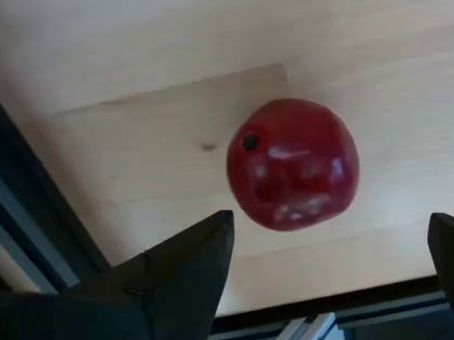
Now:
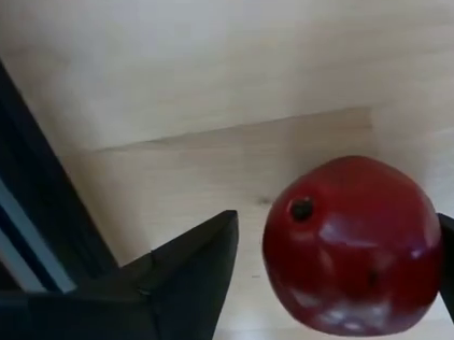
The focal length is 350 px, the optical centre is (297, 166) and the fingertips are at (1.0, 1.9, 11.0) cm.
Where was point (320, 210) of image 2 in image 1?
[264, 138]
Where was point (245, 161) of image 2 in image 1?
[186, 114]
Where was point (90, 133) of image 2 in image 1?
[47, 99]
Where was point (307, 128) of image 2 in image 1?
[234, 83]
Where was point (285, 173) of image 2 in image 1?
[221, 121]
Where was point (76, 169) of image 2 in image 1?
[38, 136]
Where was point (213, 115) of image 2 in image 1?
[156, 77]
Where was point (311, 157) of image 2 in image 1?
[240, 107]
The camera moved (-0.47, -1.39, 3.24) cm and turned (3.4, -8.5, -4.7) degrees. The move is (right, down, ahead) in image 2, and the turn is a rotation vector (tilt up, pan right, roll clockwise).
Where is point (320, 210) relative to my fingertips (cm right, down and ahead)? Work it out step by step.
Same point in image 1: (264, 138)
Lens distortion: small
Corrected for the turn = (264, 138) rotated by (-3.4, 8.5, 4.7) degrees = (318, 158)
Parallax in y = 158 − 210 = -52 px
Pixels from centre = 158 − 166 = -8 px
Depth = (focal length × move down − pixels from centre × move ahead) / parallax = (350 × (-1.39) − (-8) × 3.24) / (-52) = (-486.5 − (-25.92)) / (-52) = -460.58 / (-52) = 8.9 cm
Right of the camera = (x − centre x) × depth / focal length = (320 − 297) × 8.9 / 350 = 0.6 cm
Down from the camera = (y − centre y) × depth / focal length = (210 − 166) × 8.9 / 350 = 1.1 cm
Offset = (right, down, depth) − fingertips = (0.6, 1.1, 8.9) − (1.0, 1.9, 11.0) = (-0.4, -0.8, -2.1) cm
If I closed now, would that point be between the fingertips? maybe
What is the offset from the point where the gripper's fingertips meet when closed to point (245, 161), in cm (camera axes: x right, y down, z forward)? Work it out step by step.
Same point in image 1: (186, 114)
Lens distortion: small
Corrected for the turn = (186, 114) rotated by (-3.4, 8.5, 4.7) degrees = (245, 130)
Parallax in y = 130 − 161 = -31 px
Pixels from centre = 130 − 166 = -36 px
Depth = (focal length × move down − pixels from centre × move ahead) / parallax = (350 × (-1.39) − (-36) × 3.24) / (-31) = (-486.5 − (-116.64)) / (-31) = -369.86 / (-31) = 11.9 cm
Right of the camera = (x − centre x) × depth / focal length = (245 − 297) × 11.9 / 350 = -1.8 cm
Down from the camera = (y − centre y) × depth / focal length = (161 − 166) × 11.9 / 350 = -0.2 cm
Offset = (right, down, depth) − fingertips = (-1.8, -0.2, 11.9) − (1.0, 1.9, 11.0) = (-2.8, -2.1, 0.9) cm
If I closed now, would that point be between the fingertips? no
